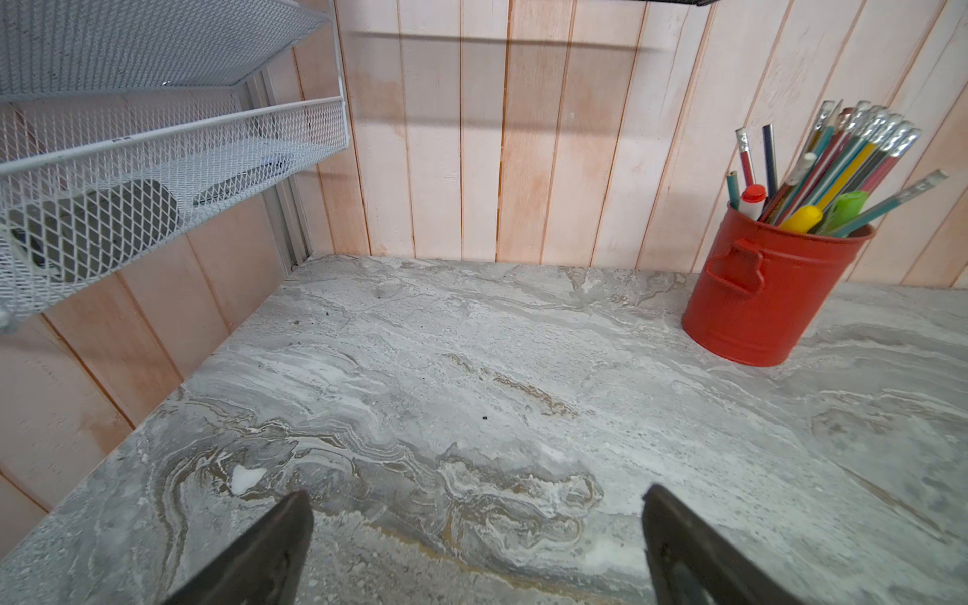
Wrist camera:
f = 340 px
1. how much further forward from fingertips to the red pencil cup at (771,274)
Don't use digits.
Eighteen centimetres
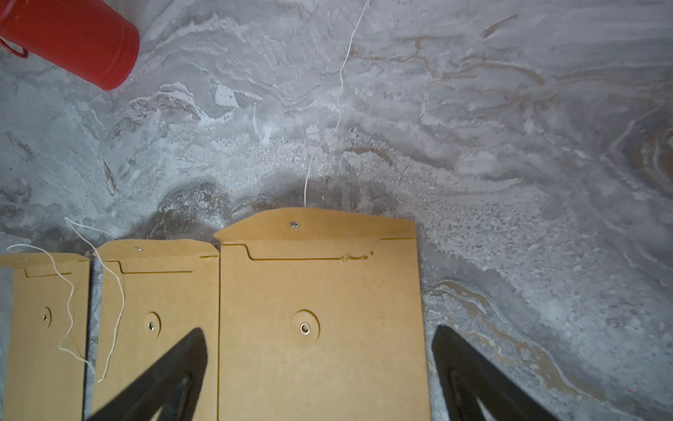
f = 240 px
2. how much further forward from fingertips to the red pencil pot at (75,32)
Don't use digits.
Twenty-four centimetres
